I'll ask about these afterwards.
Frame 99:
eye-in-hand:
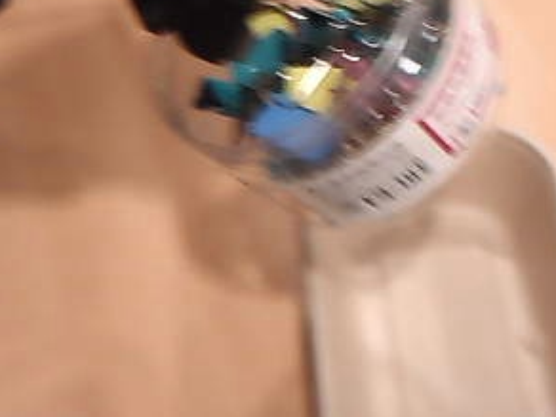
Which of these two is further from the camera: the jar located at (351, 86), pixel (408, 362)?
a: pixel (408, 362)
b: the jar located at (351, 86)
a: pixel (408, 362)
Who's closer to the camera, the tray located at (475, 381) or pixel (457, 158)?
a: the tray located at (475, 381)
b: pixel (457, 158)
b: pixel (457, 158)
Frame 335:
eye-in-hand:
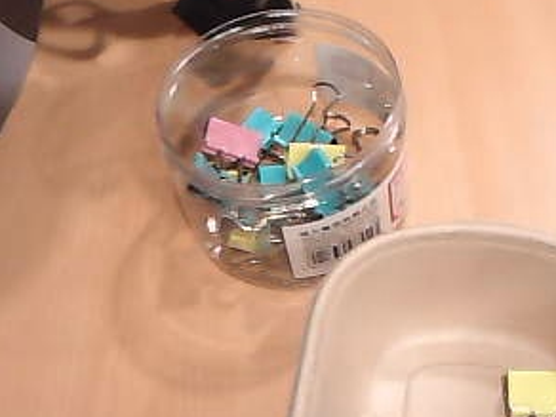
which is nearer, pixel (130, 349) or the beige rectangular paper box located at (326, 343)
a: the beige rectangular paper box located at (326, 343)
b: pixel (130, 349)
a: the beige rectangular paper box located at (326, 343)
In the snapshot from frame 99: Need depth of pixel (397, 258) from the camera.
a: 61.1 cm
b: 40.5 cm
b: 40.5 cm
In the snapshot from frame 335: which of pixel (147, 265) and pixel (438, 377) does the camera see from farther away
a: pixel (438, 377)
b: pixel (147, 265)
b: pixel (147, 265)
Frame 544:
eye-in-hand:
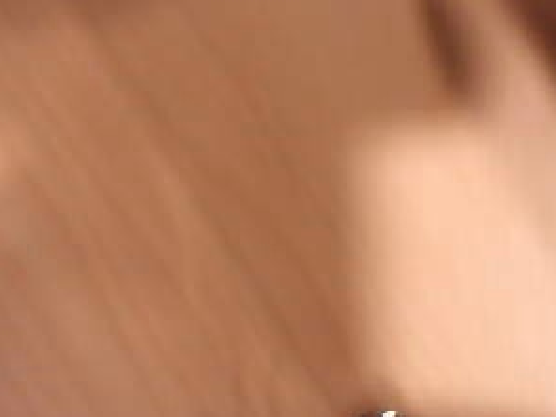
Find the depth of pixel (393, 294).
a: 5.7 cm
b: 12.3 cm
b: 12.3 cm
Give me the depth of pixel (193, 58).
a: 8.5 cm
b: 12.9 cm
b: 12.9 cm
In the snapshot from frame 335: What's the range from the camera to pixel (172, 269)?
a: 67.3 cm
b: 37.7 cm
b: 37.7 cm
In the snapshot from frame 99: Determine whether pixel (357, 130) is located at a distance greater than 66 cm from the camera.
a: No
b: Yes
a: No
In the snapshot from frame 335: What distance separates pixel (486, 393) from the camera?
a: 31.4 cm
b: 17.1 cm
a: 31.4 cm
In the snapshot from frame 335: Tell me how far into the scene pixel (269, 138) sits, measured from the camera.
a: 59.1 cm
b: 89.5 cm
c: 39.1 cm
c: 39.1 cm
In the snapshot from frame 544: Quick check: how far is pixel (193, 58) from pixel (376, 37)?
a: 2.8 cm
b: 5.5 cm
a: 2.8 cm
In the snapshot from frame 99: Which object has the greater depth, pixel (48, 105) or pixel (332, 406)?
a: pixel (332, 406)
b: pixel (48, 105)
b: pixel (48, 105)
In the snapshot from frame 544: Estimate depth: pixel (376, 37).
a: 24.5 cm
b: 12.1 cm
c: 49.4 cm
b: 12.1 cm
